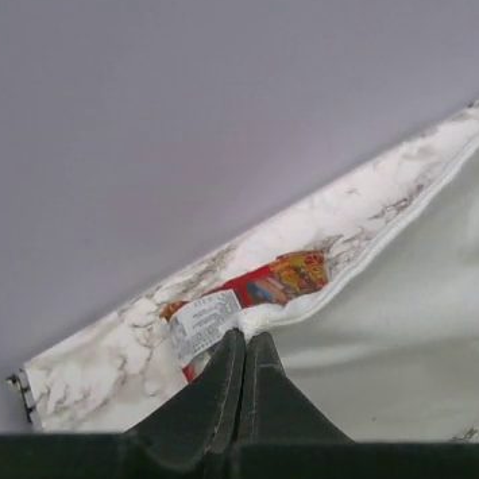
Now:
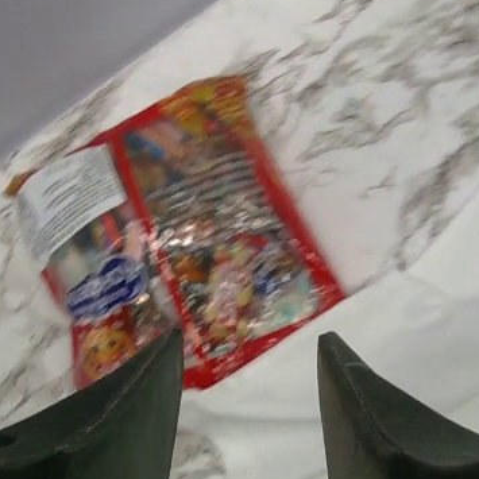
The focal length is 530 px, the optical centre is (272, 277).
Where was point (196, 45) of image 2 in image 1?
[288, 227]
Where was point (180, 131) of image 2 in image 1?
[282, 284]
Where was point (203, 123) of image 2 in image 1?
[297, 280]
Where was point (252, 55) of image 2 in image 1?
[326, 237]
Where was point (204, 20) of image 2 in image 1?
[293, 212]
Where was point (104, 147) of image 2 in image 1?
[233, 290]
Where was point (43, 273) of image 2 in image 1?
[184, 369]
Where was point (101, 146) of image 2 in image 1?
[231, 289]
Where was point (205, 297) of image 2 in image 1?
hidden
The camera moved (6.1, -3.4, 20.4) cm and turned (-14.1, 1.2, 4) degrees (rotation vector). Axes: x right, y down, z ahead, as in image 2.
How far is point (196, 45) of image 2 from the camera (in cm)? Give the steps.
In image 1: (288, 227)
Lens distortion: small
Corrected for the turn = (288, 227) rotated by (14.1, -1.2, -4) degrees = (269, 89)
Disparity in x = 269 - 196 = 73 px
Pixels from centre = 269 - 272 = -3 px
Depth = (focal length · move right - pixels from centre · move ahead) / disparity = (530 · 6.1 - (-3) · 20.4) / 73 = (3233 - (-61.2)) / 73 = 3294.2 / 73 = 45.1 cm
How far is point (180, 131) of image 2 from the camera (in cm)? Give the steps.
In image 1: (282, 284)
Lens distortion: small
Corrected for the turn = (282, 284) rotated by (14.1, -1.2, -4) degrees = (267, 151)
Disparity in x = 267 - 180 = 87 px
Pixels from centre = 267 - 272 = -5 px
Depth = (focal length · move right - pixels from centre · move ahead) / disparity = (530 · 6.1 - (-5) · 20.4) / 87 = (3233 - (-102)) / 87 = 3335 / 87 = 38.3 cm
